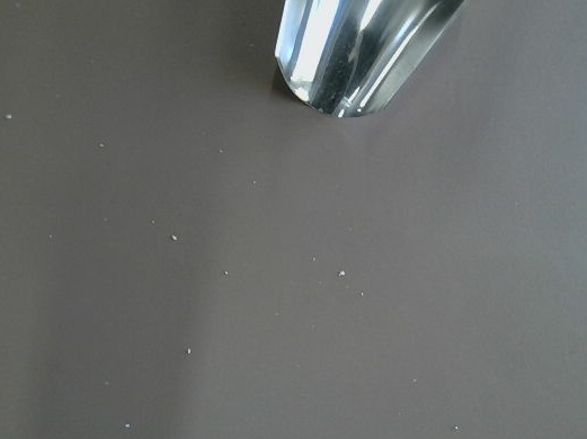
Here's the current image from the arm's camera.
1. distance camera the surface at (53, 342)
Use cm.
31.1 centimetres
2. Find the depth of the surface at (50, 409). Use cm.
31.3 centimetres
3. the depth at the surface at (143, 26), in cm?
30.5 centimetres
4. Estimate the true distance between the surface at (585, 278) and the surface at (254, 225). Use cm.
20.4 centimetres
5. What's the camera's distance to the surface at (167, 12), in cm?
30.5 centimetres
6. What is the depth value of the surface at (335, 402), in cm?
31.5 centimetres
